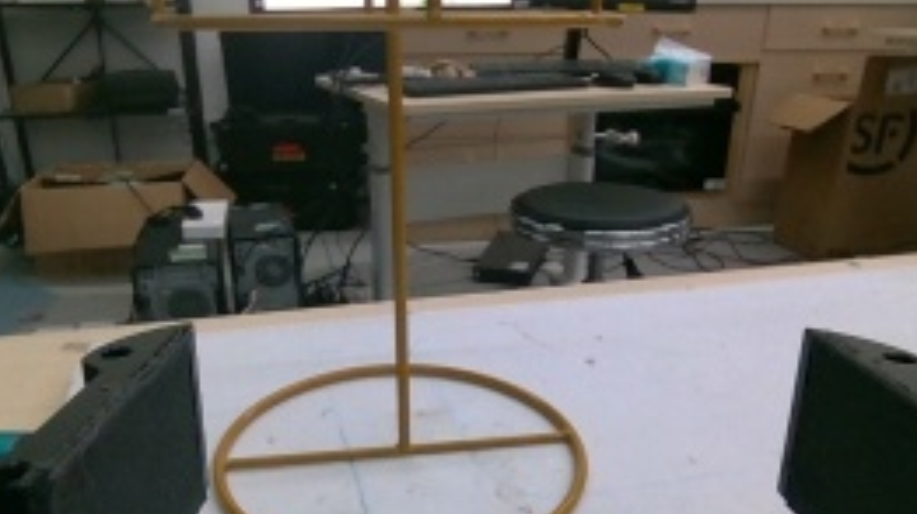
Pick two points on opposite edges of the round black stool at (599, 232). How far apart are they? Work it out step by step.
Actual size: about 29.0 cm
Edge pixels: (516, 232), (687, 232)
Apparent size = 687 - 516 = 171 px
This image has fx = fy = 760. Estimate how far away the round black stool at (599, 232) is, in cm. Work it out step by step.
Distance from the camera = focal length * actual size / apparent size = 760 * 29.0 / 171 = 128.9 cm
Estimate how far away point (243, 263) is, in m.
1.730
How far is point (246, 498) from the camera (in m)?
0.305
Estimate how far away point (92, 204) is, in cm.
240.7
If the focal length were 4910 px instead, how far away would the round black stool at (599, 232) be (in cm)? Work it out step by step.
Distance from the camera = focal length * actual size / apparent size = 4910 * 29.0 / 171 = 832.7 cm
